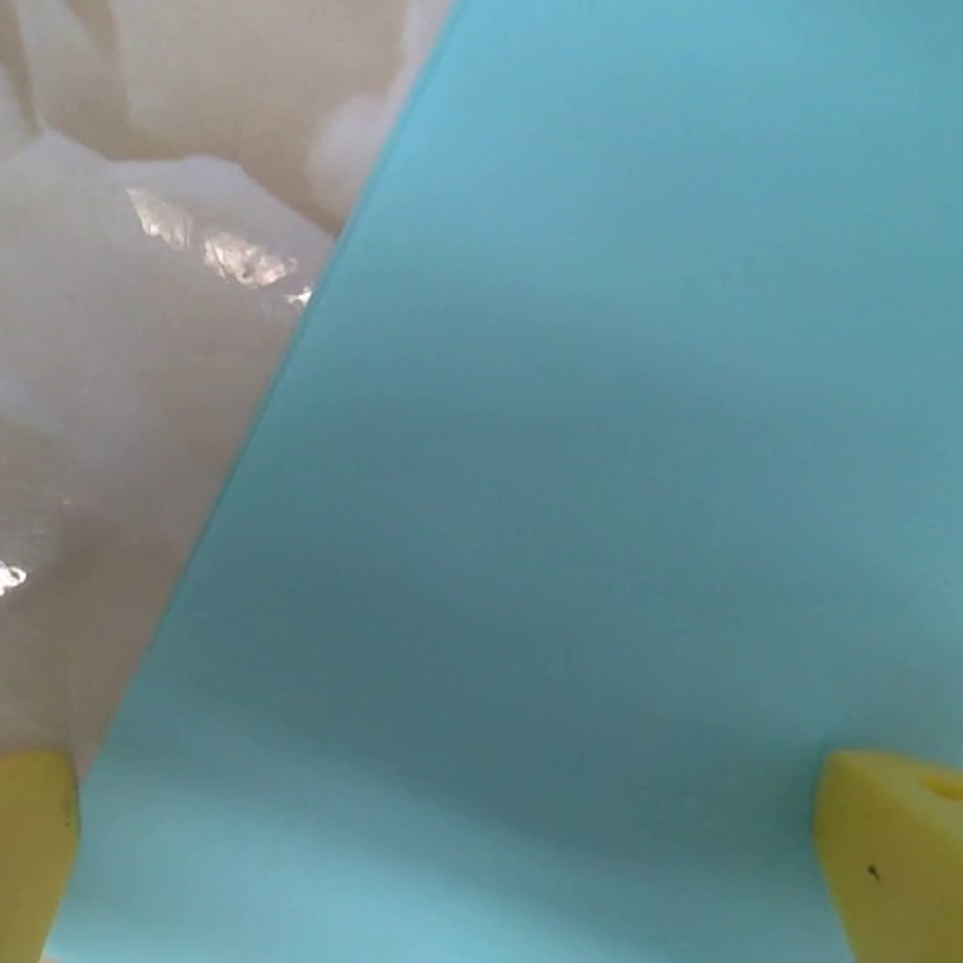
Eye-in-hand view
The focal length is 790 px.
[request] find the forward offset of the turquoise sheet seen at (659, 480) from the fingertips along the approach axis
[reply] Close to 1.0 cm.
[request] Is the turquoise sheet leftward or rightward of the gripper?
[reply] I'd say right.
[request] Where does the turquoise sheet lie vertically with respect to the gripper's line of approach, according to the wrist camera?
[reply] 3.5 cm up relative to the gripper axis.
